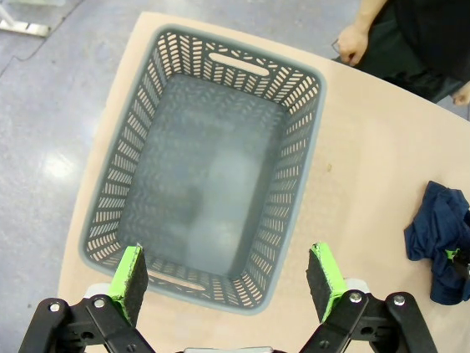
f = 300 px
**Question:** Width across the grey basket near (x=204, y=171), please.
**Answer:** 225 millimetres

**Question:** Can you estimate how far the navy cloth near (x=444, y=225) is from the grey basket near (x=204, y=171)?
**Answer:** 414 millimetres

**Question:** Find the depth of the navy cloth near (x=444, y=225).
**Answer:** 396 millimetres

